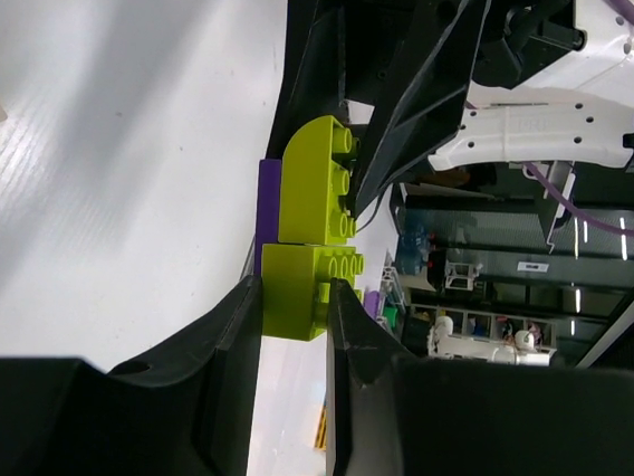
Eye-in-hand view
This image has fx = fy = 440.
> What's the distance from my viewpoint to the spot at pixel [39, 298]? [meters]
0.229 m
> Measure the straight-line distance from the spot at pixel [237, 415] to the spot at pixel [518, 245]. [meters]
5.706 m
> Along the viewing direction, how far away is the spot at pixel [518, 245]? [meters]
5.269 m
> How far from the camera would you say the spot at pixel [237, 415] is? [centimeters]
10.2 cm
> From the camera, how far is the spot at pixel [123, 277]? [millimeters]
283 mm
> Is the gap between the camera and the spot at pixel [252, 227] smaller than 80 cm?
yes
